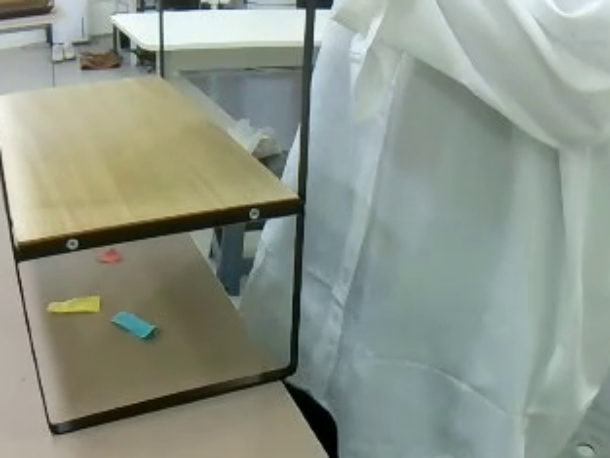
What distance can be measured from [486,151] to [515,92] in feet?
0.309

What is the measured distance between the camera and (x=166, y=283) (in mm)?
708

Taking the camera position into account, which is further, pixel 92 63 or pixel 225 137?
pixel 92 63

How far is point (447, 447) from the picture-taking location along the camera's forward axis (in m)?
0.602

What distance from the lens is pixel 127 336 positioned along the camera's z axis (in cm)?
61.9

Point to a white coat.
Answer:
(521, 119)

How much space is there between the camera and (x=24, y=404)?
524 mm

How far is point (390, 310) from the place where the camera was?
585mm

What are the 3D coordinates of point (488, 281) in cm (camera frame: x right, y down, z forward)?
(14.5, 4.0, 54.3)

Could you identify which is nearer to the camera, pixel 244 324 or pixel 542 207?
pixel 542 207

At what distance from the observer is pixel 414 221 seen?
54.7 cm

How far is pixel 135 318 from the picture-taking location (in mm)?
641

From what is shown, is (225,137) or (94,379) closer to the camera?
(94,379)

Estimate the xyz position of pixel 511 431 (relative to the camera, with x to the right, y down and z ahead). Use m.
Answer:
(0.174, 0.166, 0.553)

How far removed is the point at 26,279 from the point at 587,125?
22.06 inches

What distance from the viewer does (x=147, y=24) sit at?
217.2 cm

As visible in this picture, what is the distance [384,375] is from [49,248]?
1.034 feet

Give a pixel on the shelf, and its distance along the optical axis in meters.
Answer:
(135, 160), 0.560 meters

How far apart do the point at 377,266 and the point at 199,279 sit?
218 mm
